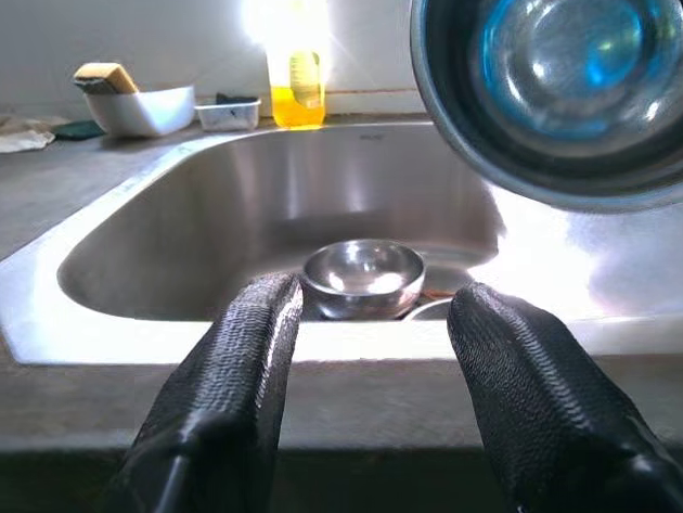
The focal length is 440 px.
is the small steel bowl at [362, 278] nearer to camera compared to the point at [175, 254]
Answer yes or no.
No
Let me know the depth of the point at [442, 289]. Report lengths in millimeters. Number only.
562
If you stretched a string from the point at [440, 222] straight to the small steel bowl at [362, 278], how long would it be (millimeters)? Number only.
147
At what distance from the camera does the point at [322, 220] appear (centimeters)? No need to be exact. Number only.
60
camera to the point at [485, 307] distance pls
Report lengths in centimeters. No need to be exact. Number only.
9
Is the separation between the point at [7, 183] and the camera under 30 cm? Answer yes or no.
No
